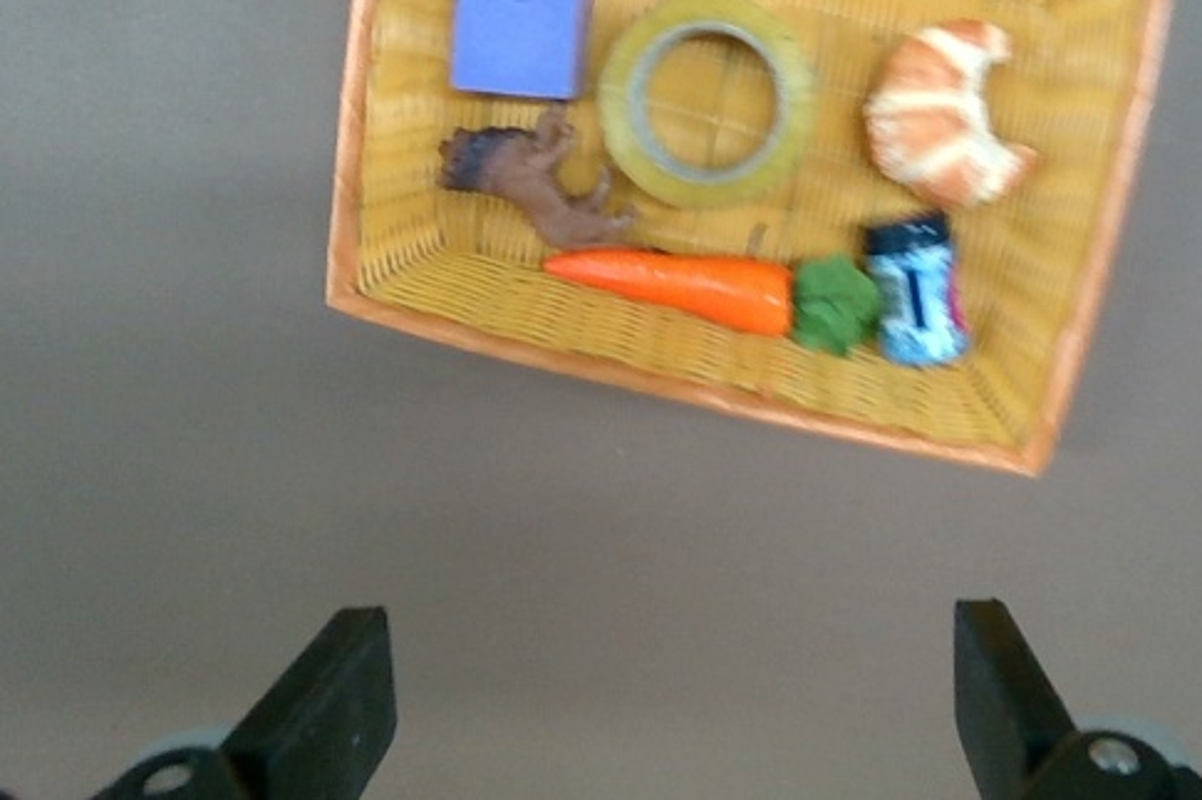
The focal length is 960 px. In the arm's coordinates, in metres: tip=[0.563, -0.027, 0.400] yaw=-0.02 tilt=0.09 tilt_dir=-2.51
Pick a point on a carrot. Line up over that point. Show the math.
Carrot: at (737, 291)
Spot straight below the gripper: (760, 261)
Error right in the image ≈ -0.013 m
Error up in the image ≈ -0.014 m
Image right, in the arm's axes = (cos(yaw), sin(yaw)) = (cos(-0.02), sin(-0.02)) = (1.000, -0.020)
Image up, in the arm's axes = (-sin(yaw), cos(yaw)) = (0.020, 1.000)
Move = error right * image right + error up * image up = -0.013 * (1.000, -0.020) + (-0.014) * (0.020, 1.000) = (-0.013, -0.014) m
Target = tip + move = (0.563, -0.027) + (-0.013, -0.014) = (0.550, -0.041) m
Length of the move = sqrt((-0.013)^2 + (-0.014)^2) = 0.019 m
Already lined up (within 0.02 m)? 0.019 < 0.02, so yes
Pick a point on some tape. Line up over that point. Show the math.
Tape: at (697, 16)
Spot straight below the gripper: (760, 261)
Error right in the image ≈ -0.032 m
Error up in the image ≈ 0.132 m
Image right, in the arm's axes = (cos(yaw), sin(yaw)) = (cos(-0.02), sin(-0.02)) = (1.000, -0.020)
Image up, in the arm's axes = (-sin(yaw), cos(yaw)) = (0.020, 1.000)
Move = error right * image right + error up * image up = -0.032 * (1.000, -0.020) + 0.132 * (0.020, 1.000) = (-0.029, 0.133) m
Target = tip + move = (0.563, -0.027) + (-0.029, 0.133) = (0.534, 0.106) m
Length of the move = sqrt((-0.029)^2 + 0.133^2) = 0.136 m
Already lined up (within 0.02 m)? 0.136 >= 0.02, so no
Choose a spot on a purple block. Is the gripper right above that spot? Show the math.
Purple block: at (521, 23)
Spot straight below the gripper: (760, 261)
Error right in the image ≈ -0.116 m
Error up in the image ≈ 0.128 m
Image right, in the arm's axes = (cos(yaw), sin(yaw)) = (cos(-0.02), sin(-0.02)) = (1.000, -0.020)
Image up, in the arm's axes = (-sin(yaw), cos(yaw)) = (0.020, 1.000)
Move = error right * image right + error up * image up = -0.116 * (1.000, -0.020) + 0.128 * (0.020, 1.000) = (-0.113, 0.130) m
Target = tip + move = (0.563, -0.027) + (-0.113, 0.130) = (0.450, 0.103) m
Length of the move = sqrt((-0.113)^2 + 0.130^2) = 0.172 m
Lined up (within 0.02 m)? 0.172 >= 0.02, so no
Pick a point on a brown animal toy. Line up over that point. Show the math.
Brown animal toy: at (511, 164)
Spot straight below the gripper: (760, 261)
Error right in the image ≈ -0.136 m
Error up in the image ≈ 0.056 m
Image right, in the arm's axes = (cos(yaw), sin(yaw)) = (cos(-0.02), sin(-0.02)) = (1.000, -0.020)
Image up, in the arm's axes = (-sin(yaw), cos(yaw)) = (0.020, 1.000)
Move = error right * image right + error up * image up = -0.136 * (1.000, -0.020) + 0.056 * (0.020, 1.000) = (-0.135, 0.059) m
Target = tip + move = (0.563, -0.027) + (-0.135, 0.059) = (0.428, 0.032) m
Length of the move = sqrt((-0.135)^2 + 0.059^2) = 0.147 m
Already lined up (within 0.02 m)? 0.147 >= 0.02, so no
